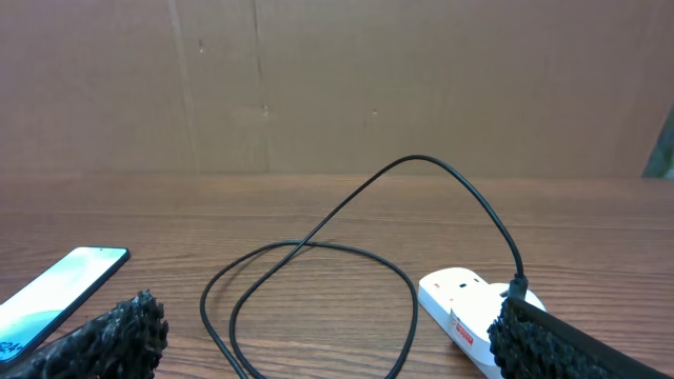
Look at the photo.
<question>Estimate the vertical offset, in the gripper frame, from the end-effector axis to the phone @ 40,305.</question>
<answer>Move 177 mm down.</answer>
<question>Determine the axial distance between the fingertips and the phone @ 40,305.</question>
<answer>About 185 mm, forward only.</answer>
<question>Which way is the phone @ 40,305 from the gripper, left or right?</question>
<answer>Left, no doubt.</answer>
